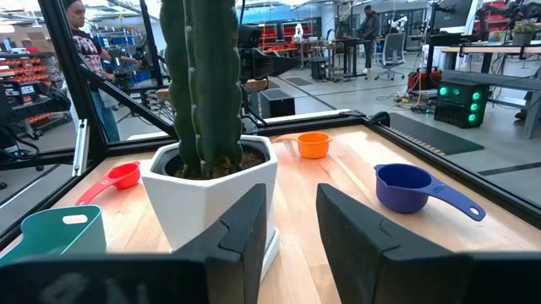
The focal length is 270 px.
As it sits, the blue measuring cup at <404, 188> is 4.8 cm tall.
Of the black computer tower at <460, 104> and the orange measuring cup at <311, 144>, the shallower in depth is the orange measuring cup.
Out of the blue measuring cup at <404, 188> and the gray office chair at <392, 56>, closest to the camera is the blue measuring cup.
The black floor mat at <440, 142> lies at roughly 280.2 cm from the camera.
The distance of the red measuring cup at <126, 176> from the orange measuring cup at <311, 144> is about 37.6 cm.
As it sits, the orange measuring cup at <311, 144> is 3.5 cm tall.
